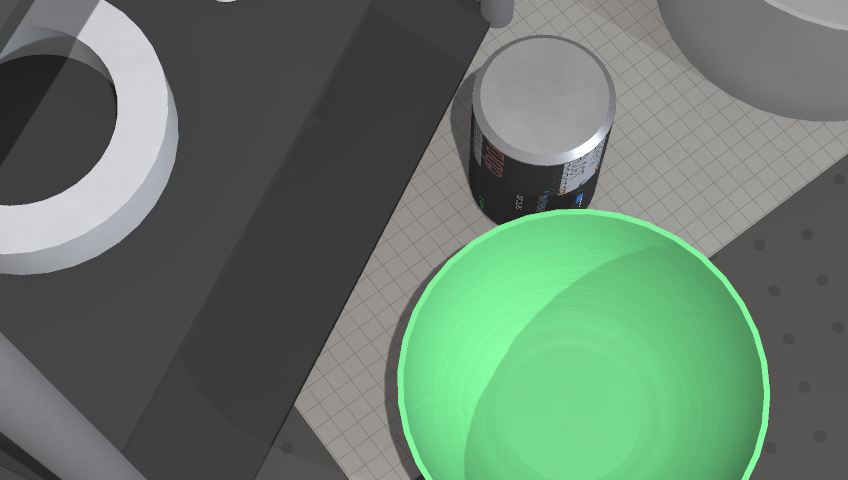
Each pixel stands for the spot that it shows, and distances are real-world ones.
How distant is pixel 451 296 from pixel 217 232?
22.7cm

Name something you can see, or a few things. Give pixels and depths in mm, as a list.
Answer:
- bowl (582, 358): 811 mm

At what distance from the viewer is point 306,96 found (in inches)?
23.33

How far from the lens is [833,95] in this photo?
2.715ft

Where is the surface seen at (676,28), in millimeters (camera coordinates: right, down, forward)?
(149, -125, 868)

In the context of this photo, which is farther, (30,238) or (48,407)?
(30,238)

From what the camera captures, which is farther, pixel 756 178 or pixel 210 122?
pixel 756 178

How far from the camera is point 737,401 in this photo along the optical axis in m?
0.760

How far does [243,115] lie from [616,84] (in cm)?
34.2

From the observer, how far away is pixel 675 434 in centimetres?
78.8

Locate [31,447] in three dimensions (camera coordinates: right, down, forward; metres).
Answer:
(-0.118, 0.062, 0.441)

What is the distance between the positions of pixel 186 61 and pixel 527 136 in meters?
0.208

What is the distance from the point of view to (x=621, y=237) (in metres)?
0.780

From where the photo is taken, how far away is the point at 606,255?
0.793m

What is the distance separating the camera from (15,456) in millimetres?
793

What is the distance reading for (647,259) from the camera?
2.573ft

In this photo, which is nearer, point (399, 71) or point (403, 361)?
point (403, 361)

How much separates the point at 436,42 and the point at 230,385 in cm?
23.9
